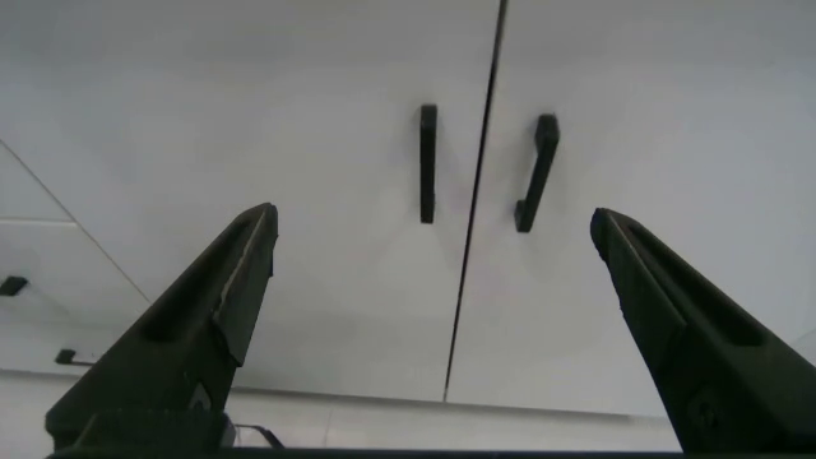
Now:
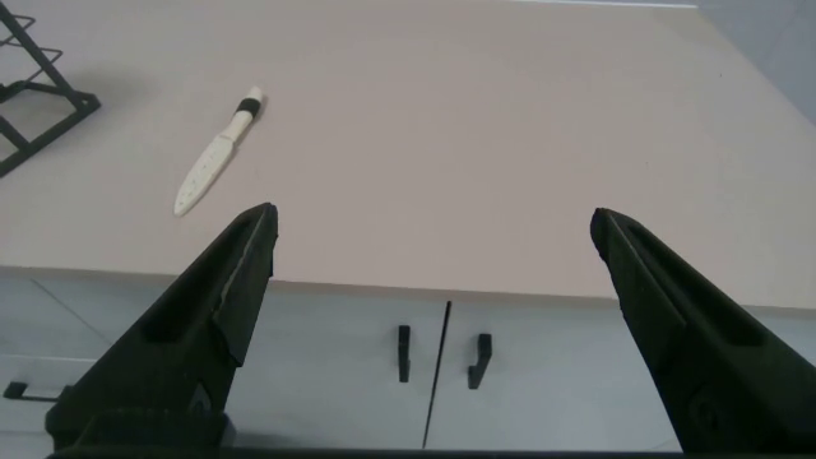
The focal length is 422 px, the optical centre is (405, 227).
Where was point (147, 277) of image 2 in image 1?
out of view
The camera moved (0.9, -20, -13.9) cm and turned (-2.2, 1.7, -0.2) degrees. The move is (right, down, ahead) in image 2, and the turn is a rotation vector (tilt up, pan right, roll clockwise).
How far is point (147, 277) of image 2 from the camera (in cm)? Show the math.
In image 1: out of view, so can't triangulate
Depth by eye: about 34.7 cm
